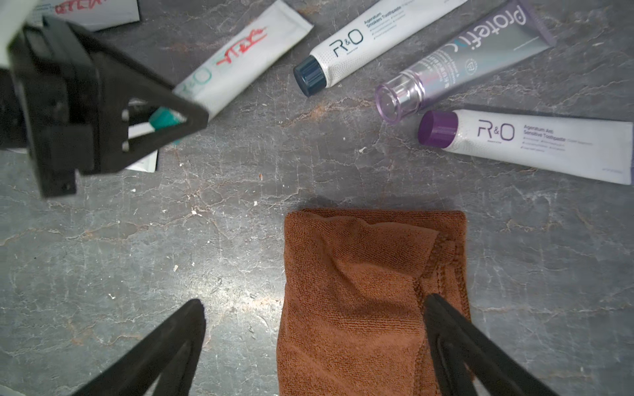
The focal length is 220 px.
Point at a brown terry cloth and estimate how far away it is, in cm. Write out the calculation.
Location: (366, 261)
Edges: (284, 302), (468, 302)
Apparent size = 468 − 284 = 184 px
Actual size ≈ 14.3 cm
Depth = focal length × actual size / apparent size = 220 × 14.3 / 184 = 17.1 cm
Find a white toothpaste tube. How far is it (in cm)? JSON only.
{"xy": [573, 146], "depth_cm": 18.0}
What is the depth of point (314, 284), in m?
0.167
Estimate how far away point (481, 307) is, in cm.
19.3
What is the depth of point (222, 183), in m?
0.225
